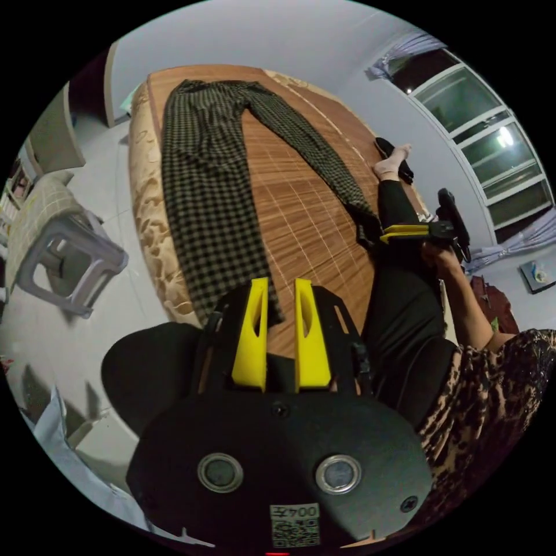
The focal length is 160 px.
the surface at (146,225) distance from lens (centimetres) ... 27
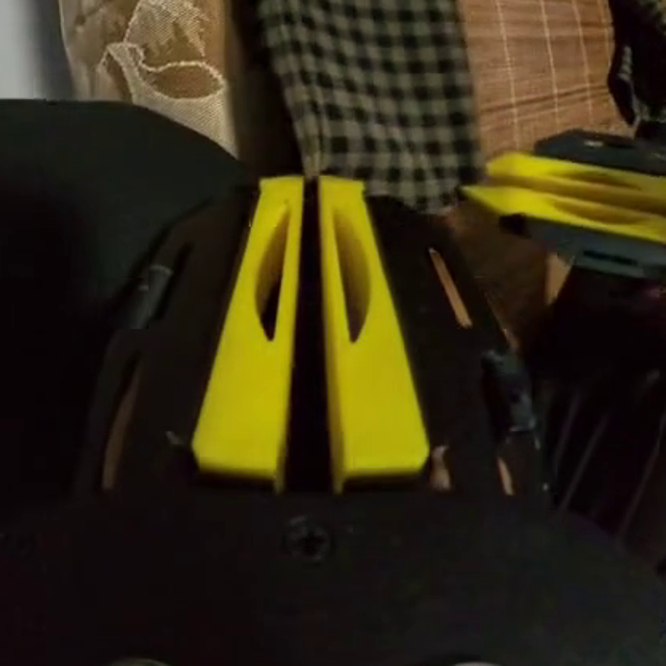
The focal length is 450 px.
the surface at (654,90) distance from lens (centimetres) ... 44
